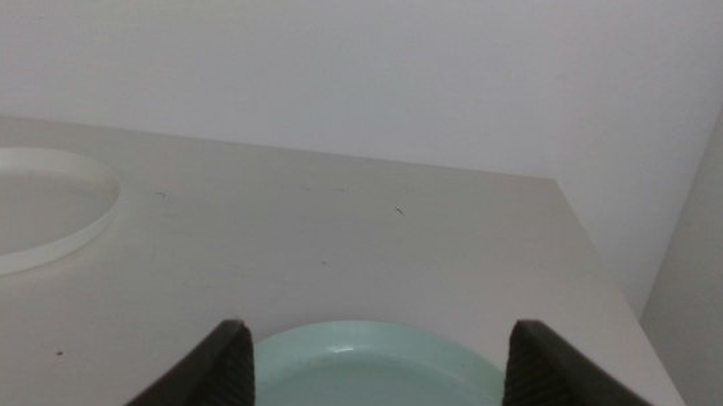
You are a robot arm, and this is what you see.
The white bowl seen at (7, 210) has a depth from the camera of 47.1cm.
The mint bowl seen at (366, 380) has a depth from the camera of 34.5cm.
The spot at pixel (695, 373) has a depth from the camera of 63.1cm.
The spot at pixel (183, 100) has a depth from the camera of 63.9cm.
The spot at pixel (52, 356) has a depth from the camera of 34.4cm.
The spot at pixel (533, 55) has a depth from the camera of 60.2cm.
